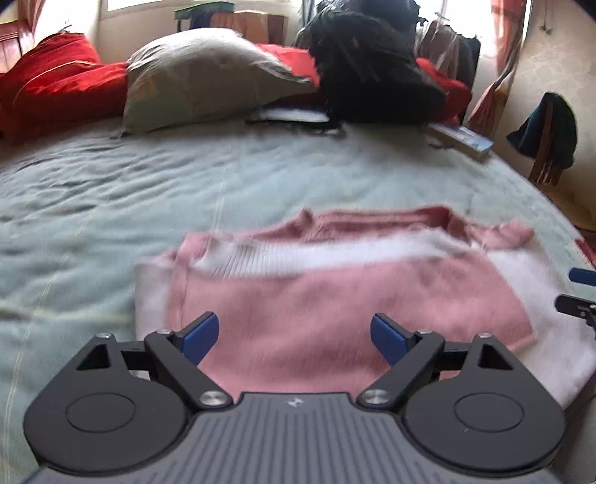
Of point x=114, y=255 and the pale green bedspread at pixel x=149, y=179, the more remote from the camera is the pale green bedspread at pixel x=149, y=179.
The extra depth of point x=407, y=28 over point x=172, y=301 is 36.2 cm.
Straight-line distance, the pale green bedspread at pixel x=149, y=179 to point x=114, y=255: 10.9 cm.
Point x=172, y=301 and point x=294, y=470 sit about 13.4 cm from each other.
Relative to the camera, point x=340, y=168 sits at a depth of 31.3 cm.
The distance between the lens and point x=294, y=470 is 3.8 cm.
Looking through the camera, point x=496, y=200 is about 34.7 cm away.
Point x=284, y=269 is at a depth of 18.4 cm.
